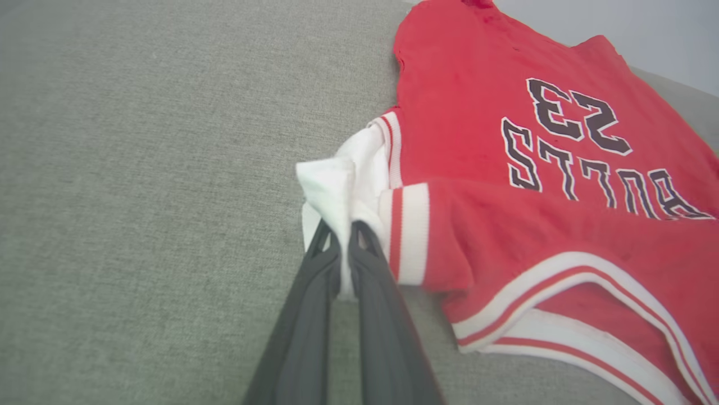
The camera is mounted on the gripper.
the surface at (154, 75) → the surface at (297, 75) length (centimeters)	10
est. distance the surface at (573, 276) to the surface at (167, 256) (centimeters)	20
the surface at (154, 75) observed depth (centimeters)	19
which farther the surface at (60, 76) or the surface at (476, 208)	surface at (60, 76)
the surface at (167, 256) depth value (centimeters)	13
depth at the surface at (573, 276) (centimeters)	13
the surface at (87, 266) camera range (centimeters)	12
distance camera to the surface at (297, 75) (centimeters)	21
